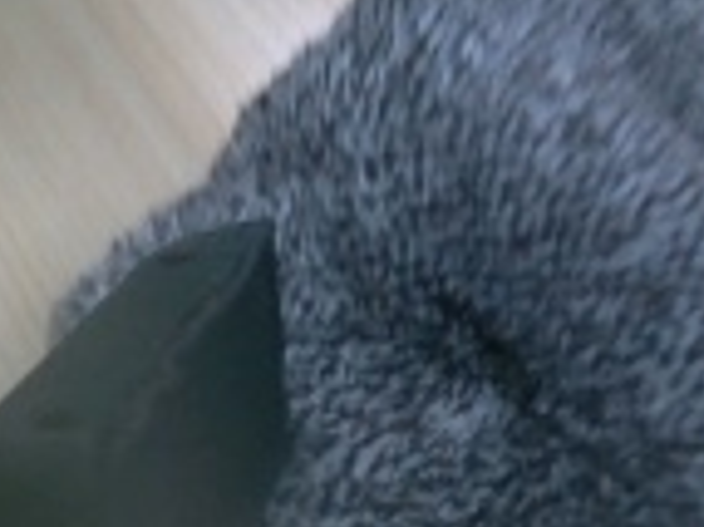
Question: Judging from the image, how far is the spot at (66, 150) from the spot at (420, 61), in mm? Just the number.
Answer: 88

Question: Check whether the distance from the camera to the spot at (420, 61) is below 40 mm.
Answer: no

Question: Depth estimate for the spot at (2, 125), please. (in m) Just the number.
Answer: 0.173

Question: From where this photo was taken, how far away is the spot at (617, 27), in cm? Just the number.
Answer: 9.6

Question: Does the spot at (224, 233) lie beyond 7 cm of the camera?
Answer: yes

